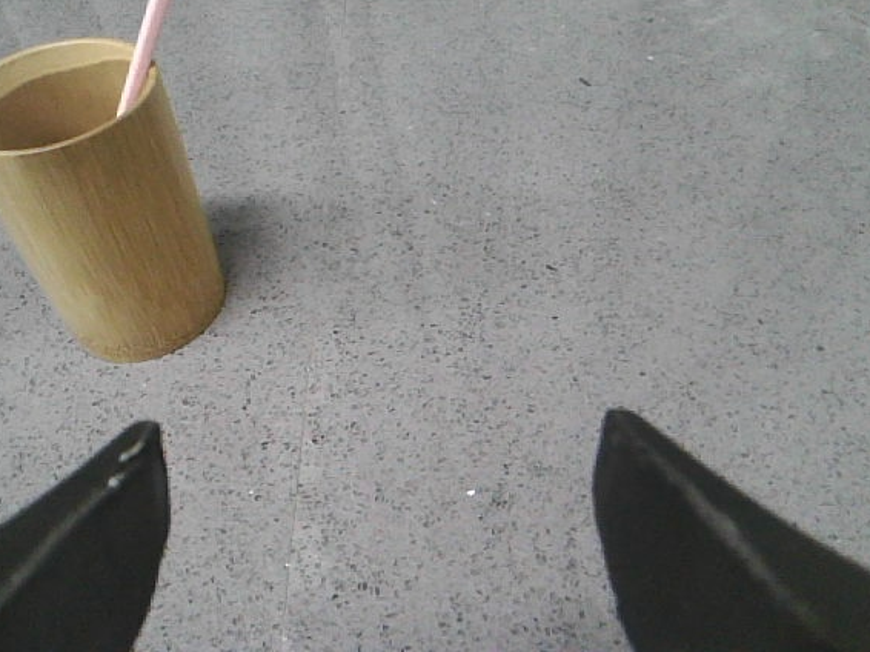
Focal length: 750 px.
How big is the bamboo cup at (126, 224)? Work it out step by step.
True span ≈ 14.5 cm
Edge pixels: (22, 51), (194, 336)
Span in pixels = √((194 - 22)² + (336 - 51)²) = 333 px
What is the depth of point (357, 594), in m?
0.282
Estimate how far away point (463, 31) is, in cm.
55.7
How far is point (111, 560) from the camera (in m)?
0.090
